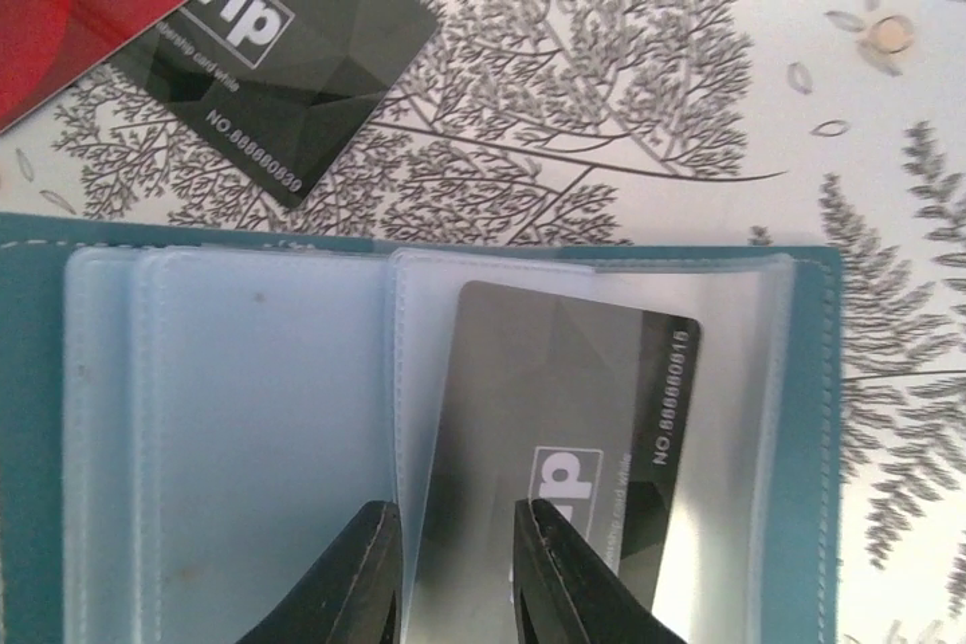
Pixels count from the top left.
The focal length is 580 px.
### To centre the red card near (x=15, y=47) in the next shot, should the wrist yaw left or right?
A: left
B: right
A: left

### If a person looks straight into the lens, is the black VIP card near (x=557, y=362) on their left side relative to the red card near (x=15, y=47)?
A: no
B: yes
B: yes

